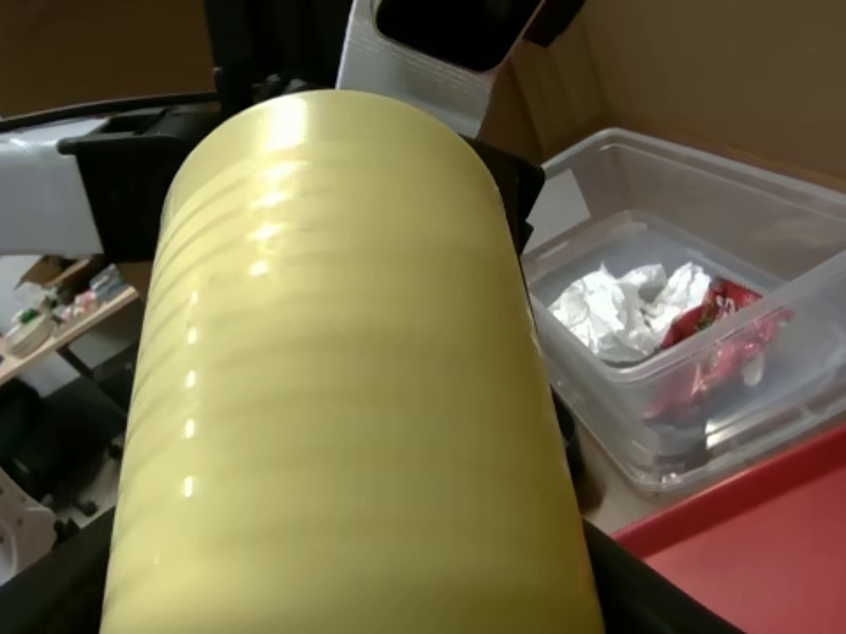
**L/R offset to the red tray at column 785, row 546 from the tips? A rough figure will do. Spell it out.**
Right by twenty-five centimetres

**How much farther forward along the approach axis is the red tray than the fingertips? A rough figure will do. Spell it out.**
Sixteen centimetres

**Along the gripper's own up/down axis, how far is the red tray from the gripper's pointing line? A rough figure will do. Spell it out.**
Down by eighteen centimetres

